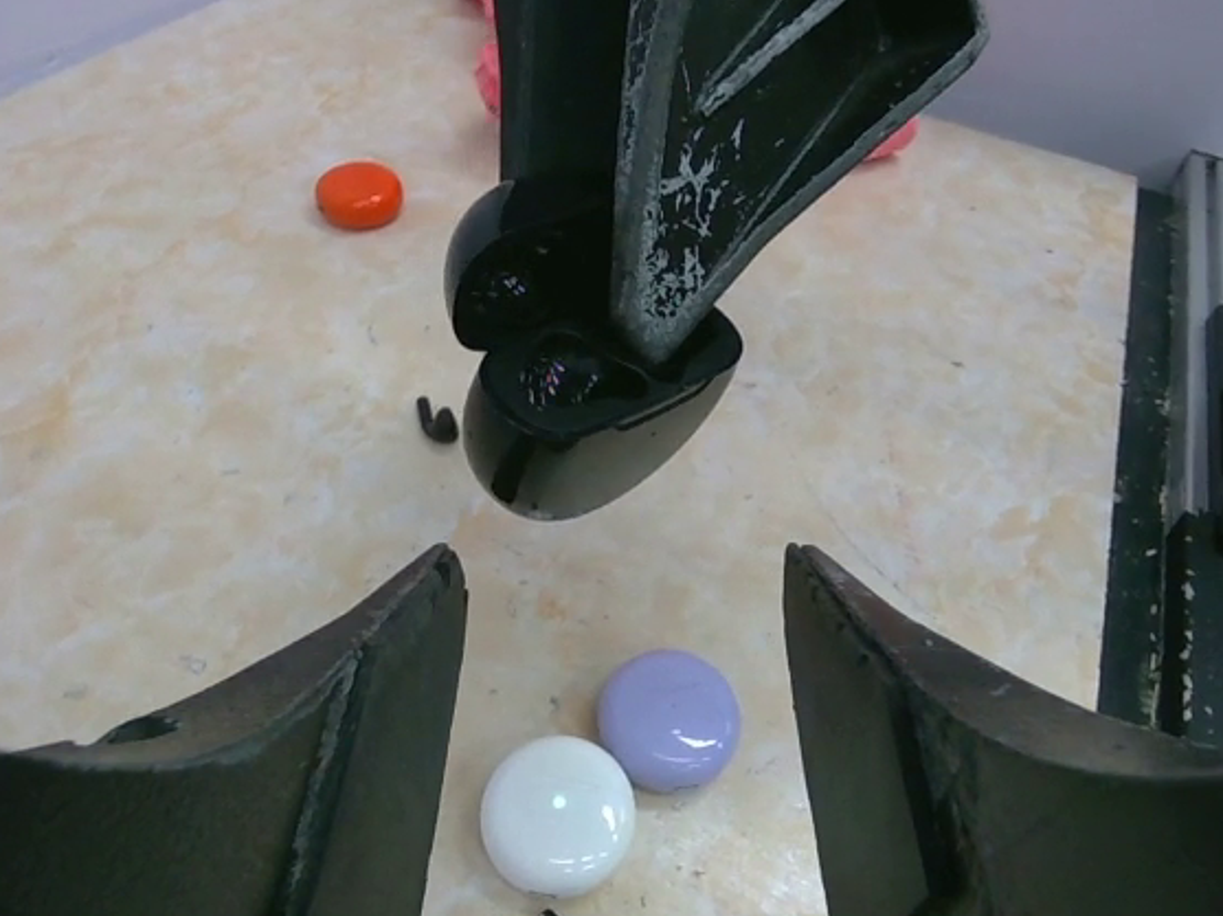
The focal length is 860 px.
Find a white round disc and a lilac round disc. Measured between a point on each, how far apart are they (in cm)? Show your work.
White round disc: pixel (556, 802), depth ≈ 26.7 cm
Lilac round disc: pixel (668, 710), depth ≈ 29.1 cm
Offset across the image ≈ 4.2 cm
Depth offset = 29.1 - 26.7 = 2.4 cm
Total distance = √(offset across the image² + depth offset²) = √(4.2² + 2.4²) = 4.8 cm
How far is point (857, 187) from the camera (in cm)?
57.0
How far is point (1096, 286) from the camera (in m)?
0.518
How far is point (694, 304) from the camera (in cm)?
13.0
